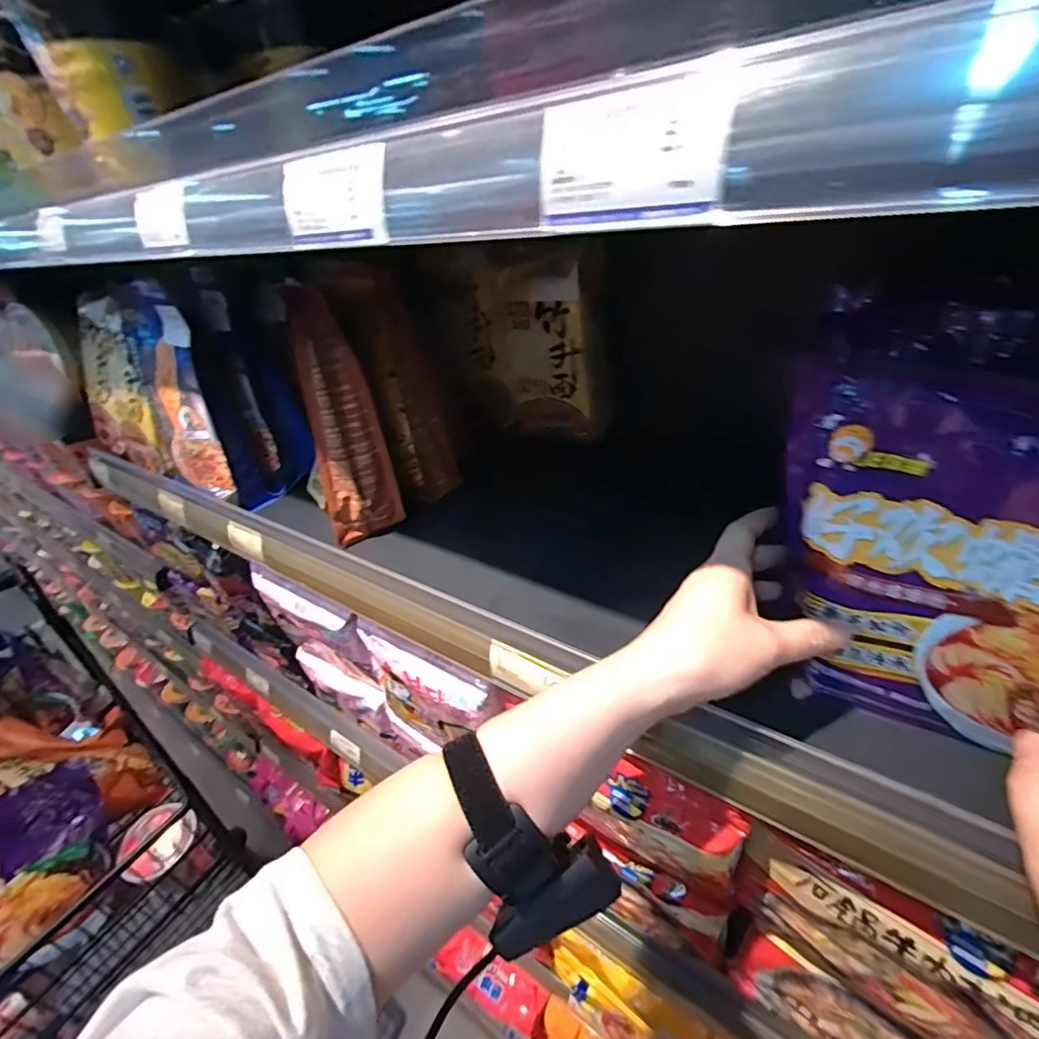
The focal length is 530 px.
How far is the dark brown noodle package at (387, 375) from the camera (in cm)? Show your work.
Opposite edges: (343, 260), (443, 497)
Actual size ≈ 26.2 cm
Size in the image = √((443 - 343)² + (497 - 260)²) = 257 px
Distance from the camera = focal length · actual size / size in the image = 530 · 26.2 / 257 = 54.0 cm
